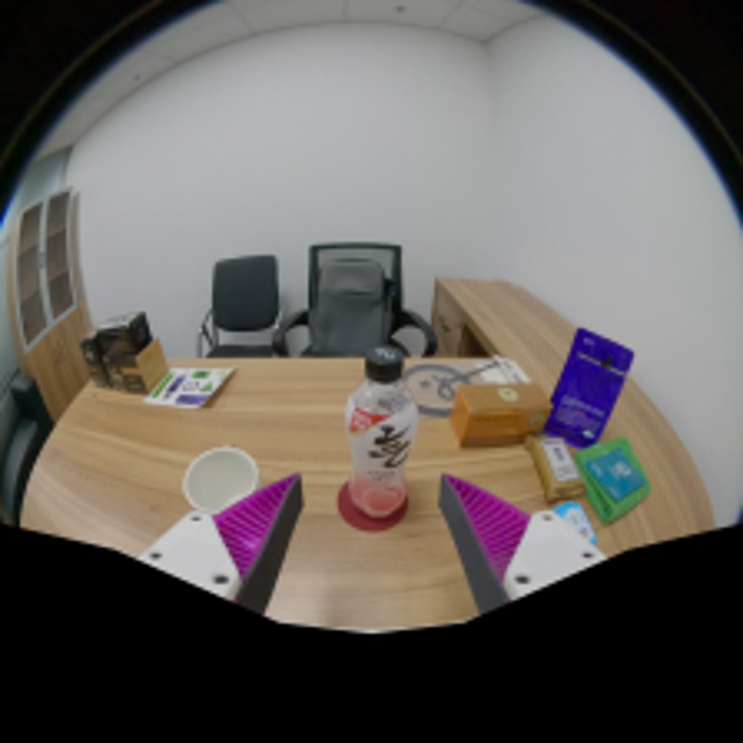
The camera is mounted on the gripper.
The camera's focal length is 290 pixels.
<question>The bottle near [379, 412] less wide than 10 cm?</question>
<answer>yes</answer>
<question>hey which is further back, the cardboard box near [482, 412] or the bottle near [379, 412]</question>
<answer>cardboard box</answer>
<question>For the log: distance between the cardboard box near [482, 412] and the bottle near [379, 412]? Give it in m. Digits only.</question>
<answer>0.22</answer>
